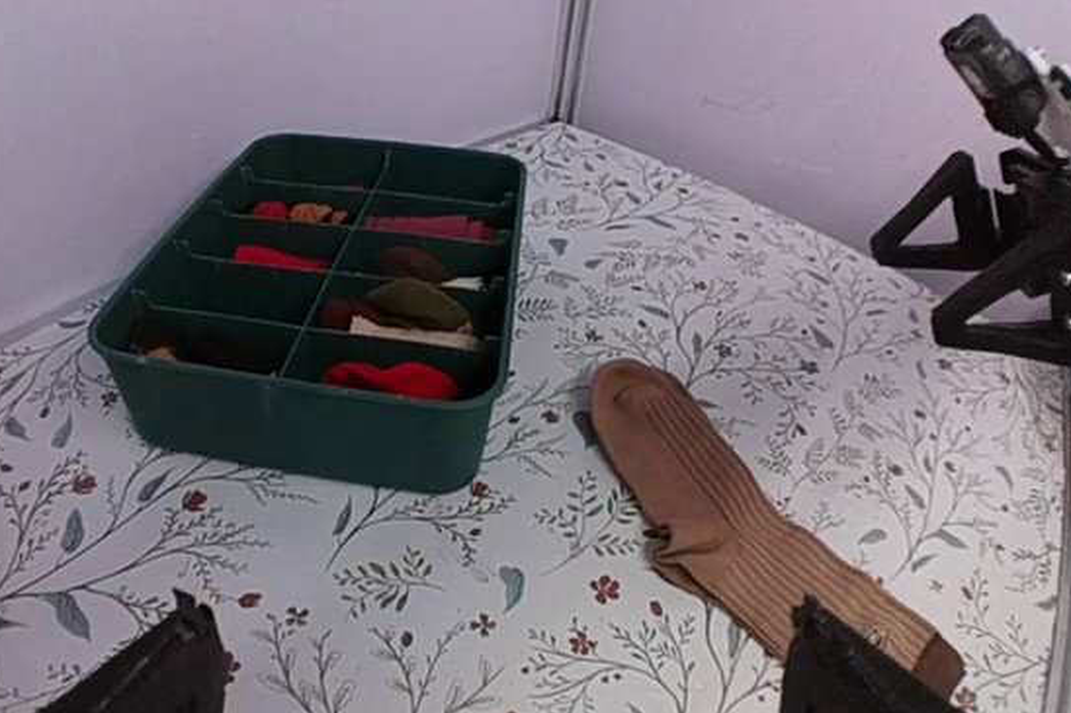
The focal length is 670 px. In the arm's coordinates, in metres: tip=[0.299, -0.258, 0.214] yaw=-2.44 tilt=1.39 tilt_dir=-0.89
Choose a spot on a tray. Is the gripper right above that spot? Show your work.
Tray: pixel (307, 424)
Spot straight below the gripper: below the image
Gap right in the image: about -0.083 m
Gap up in the image: about 0.190 m
Image right, in the arm's axes = (cos(yaw), sin(yaw)) = (cos(-2.44), sin(-2.44)) = (-0.764, -0.645)
Image up, in the arm's axes = (-sin(yaw), cos(yaw)) = (0.645, -0.764)
Move = gap right * image right + gap up * image up = -0.083 * (-0.764, -0.645) + 0.190 * (0.645, -0.764) = (0.186, -0.092) m
Target = tip + move = (0.299, -0.258) + (0.186, -0.092) = (0.485, -0.350) m
Length of the move = sqrt(0.186^2 + (-0.092)^2) = 0.208 m
Lined up (within 0.02 m)? 0.208 >= 0.02, so no
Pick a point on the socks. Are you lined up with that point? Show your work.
Socks: pixel (739, 512)
Spot straight below the gripper: below the image
Gap right in the image: about 0.164 m
Gap up in the image: about 0.182 m
Image right, in the arm's axes = (cos(yaw), sin(yaw)) = (cos(-2.44), sin(-2.44)) = (-0.764, -0.645)
Image up, in the arm's axes = (-sin(yaw), cos(yaw)) = (0.645, -0.764)
Move = gap right * image right + gap up * image up = 0.164 * (-0.764, -0.645) + 0.182 * (0.645, -0.764) = (-0.008, -0.245) m
Target = tip + move = (0.299, -0.258) + (-0.008, -0.245) = (0.291, -0.503) m
Length of the move = sqrt((-0.008)^2 + (-0.245)^2) = 0.245 m
Lined up (within 0.02 m)? 0.245 >= 0.02, so no
